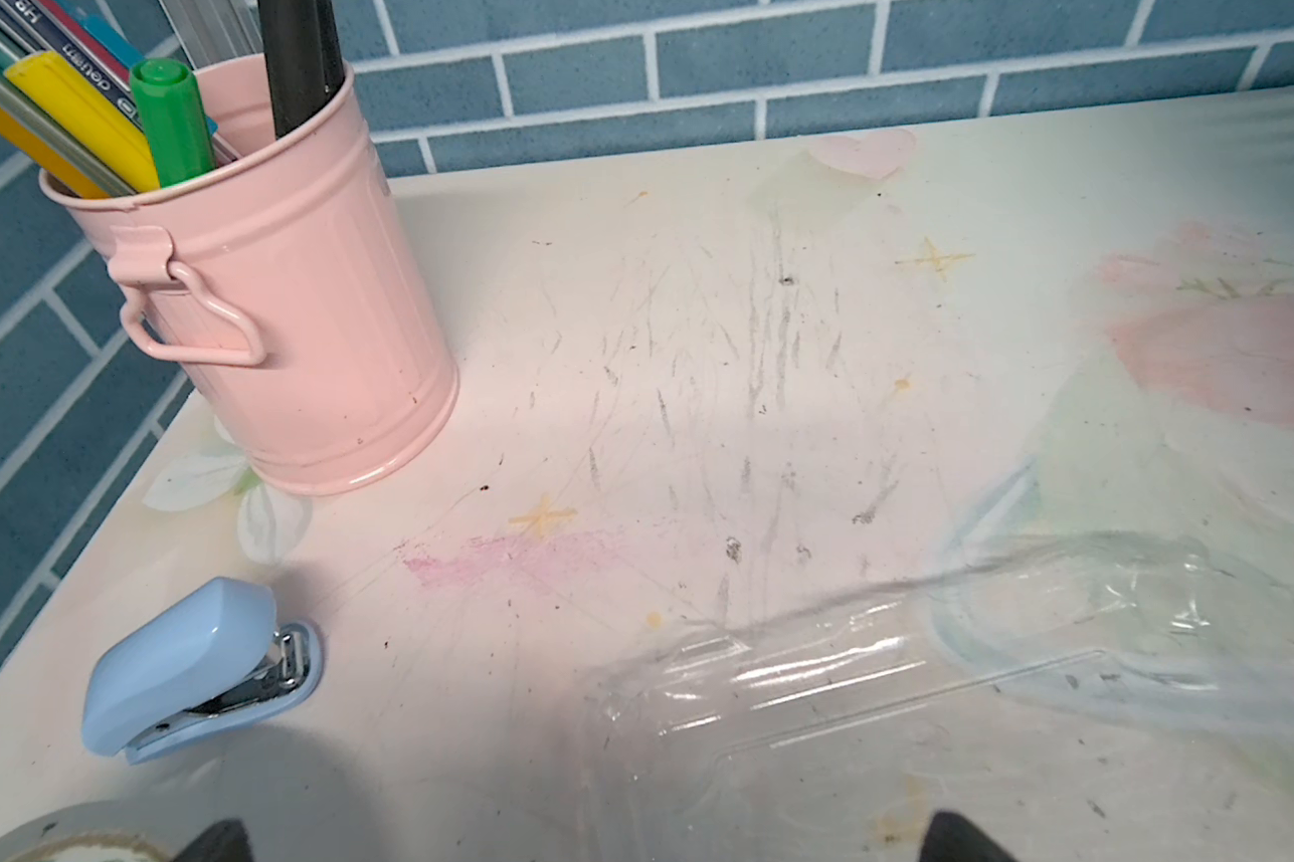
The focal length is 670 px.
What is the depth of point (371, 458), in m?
0.255
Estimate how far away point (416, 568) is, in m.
0.228
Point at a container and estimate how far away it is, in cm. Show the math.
Location: (260, 258)
Endpoints: (151, 355), (394, 213)
Apparent size = √((394 - 151)² + (355 - 213)²) = 281 px
Real size ≈ 8.7 cm
Depth = focal length · real size / apparent size = 670 · 8.7 / 281 = 20.7 cm
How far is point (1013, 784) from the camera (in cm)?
16.0
